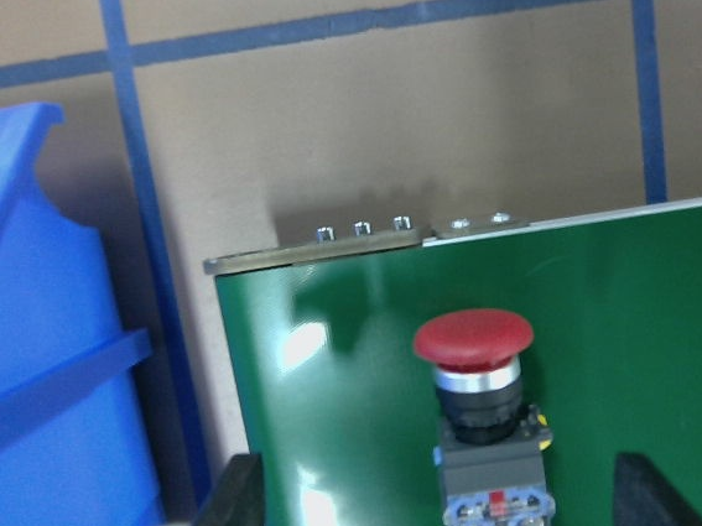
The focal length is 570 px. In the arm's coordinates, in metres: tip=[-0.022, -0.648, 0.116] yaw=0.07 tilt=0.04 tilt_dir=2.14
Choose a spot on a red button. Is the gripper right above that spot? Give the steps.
Red button: pixel (463, 342)
Going straight down, the gripper lands at: (437, 404)
Offset right in the image ≈ 0.010 m
Offset up in the image ≈ 0.024 m
Image right, in the arm's axes = (cos(yaw), sin(yaw)) = (cos(0.07), sin(0.07)) = (0.998, 0.070)
Image up, in the arm's axes = (-sin(yaw), cos(yaw)) = (-0.070, 0.998)
Move = offset right × image right + offset up × image up = 0.010 × (0.998, 0.070) + 0.024 × (-0.070, 0.998) = (0.008, 0.025) m
Target = tip + move = (-0.022, -0.648) + (0.008, 0.025) = (-0.014, -0.623) m
Distance to move = √(0.008² + 0.025²) = 0.026 m
Lined up (within 0.02 m)? 0.026 ≥ 0.02, so no
